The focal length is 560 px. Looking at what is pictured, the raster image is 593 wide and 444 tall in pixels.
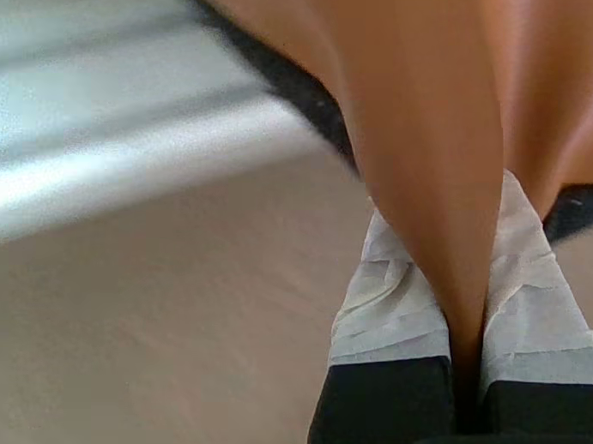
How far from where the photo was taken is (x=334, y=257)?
0.402 m

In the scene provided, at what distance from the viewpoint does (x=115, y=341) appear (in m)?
0.382

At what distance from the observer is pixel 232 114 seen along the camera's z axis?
12.31 inches

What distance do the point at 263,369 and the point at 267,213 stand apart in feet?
0.356

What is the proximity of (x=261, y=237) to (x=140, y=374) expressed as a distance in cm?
11.6

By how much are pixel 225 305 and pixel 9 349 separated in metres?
0.127

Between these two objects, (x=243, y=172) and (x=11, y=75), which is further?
(x=243, y=172)

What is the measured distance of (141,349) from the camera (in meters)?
0.385

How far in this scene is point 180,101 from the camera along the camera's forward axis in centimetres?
30.7

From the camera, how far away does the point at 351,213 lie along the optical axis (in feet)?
1.317

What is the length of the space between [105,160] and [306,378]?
204mm

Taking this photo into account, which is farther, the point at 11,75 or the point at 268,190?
the point at 268,190

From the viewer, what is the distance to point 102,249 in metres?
0.376

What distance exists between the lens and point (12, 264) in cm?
36.9

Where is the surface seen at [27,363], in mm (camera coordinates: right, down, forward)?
(-160, 86, 375)

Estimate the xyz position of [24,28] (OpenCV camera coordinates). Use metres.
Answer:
(-0.130, -0.094, 0.291)

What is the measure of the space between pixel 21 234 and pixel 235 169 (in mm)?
131

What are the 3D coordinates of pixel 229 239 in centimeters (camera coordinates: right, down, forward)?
(-4.3, 1.1, 38.9)

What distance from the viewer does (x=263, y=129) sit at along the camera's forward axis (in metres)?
0.316

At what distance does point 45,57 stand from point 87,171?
5.9 centimetres
